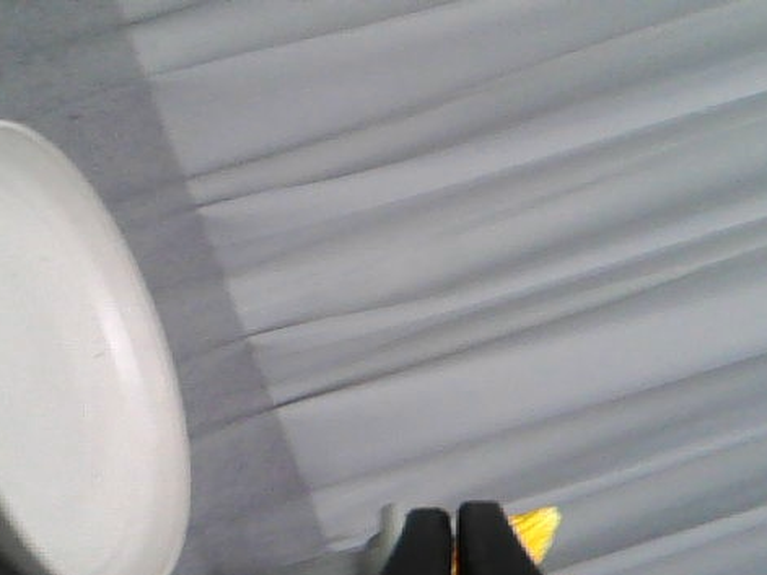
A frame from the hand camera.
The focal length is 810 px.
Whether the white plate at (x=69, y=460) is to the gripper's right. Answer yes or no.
no
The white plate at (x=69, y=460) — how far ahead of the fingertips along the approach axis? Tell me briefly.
It's 0.200 metres.
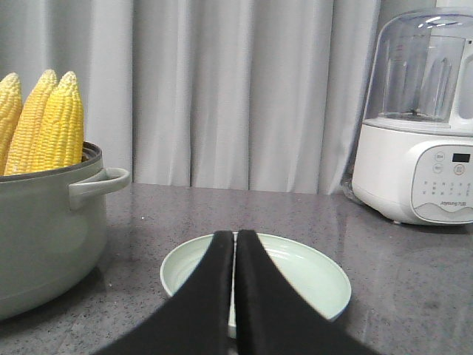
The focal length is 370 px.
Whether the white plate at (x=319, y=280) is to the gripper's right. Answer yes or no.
yes
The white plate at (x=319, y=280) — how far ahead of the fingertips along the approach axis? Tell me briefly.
It's 0.231 metres.
